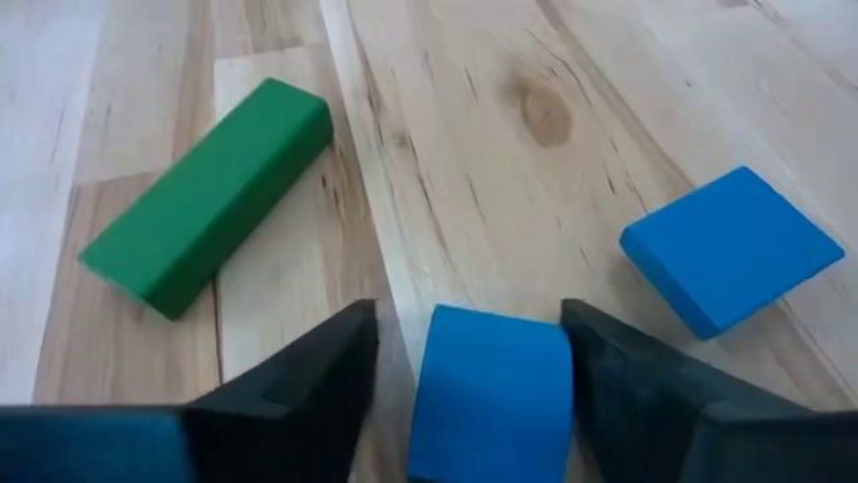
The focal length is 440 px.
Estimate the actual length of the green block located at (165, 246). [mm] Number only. 65
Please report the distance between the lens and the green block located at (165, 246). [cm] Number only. 9.6
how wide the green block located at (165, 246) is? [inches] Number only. 0.9
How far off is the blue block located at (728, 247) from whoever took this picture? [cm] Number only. 8.9
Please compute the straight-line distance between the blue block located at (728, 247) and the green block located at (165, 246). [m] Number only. 0.121
